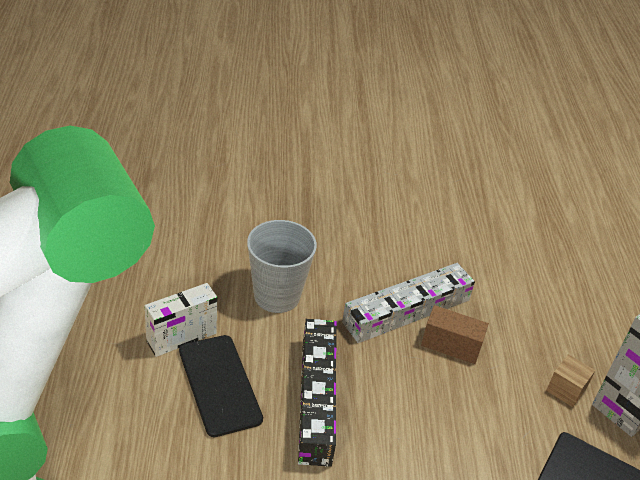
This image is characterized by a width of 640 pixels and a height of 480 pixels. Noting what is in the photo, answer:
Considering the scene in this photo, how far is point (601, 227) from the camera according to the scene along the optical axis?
1.396 meters

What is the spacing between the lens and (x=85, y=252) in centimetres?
65.7

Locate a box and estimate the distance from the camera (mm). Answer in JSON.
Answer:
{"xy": [406, 302], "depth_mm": 1178}

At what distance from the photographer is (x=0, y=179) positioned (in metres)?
1.342

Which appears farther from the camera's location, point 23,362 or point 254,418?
point 254,418

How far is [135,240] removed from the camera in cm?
67.5

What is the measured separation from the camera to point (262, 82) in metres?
1.608

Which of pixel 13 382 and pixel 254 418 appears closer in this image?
pixel 13 382

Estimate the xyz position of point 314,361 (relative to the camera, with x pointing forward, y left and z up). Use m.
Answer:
(1.081, 0.007, -0.149)

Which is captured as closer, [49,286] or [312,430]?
[49,286]

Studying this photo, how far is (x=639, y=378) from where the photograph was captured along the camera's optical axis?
1050 millimetres

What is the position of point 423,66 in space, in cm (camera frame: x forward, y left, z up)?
(170.4, -20.0, 33.5)

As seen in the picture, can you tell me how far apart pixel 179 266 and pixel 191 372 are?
197 mm

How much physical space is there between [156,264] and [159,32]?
0.639 metres

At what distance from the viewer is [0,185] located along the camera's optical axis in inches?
52.44

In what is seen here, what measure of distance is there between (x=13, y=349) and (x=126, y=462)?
33.6cm

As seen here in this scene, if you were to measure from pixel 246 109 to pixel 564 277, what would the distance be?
2.015ft

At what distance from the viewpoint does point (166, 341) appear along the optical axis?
3.646 feet
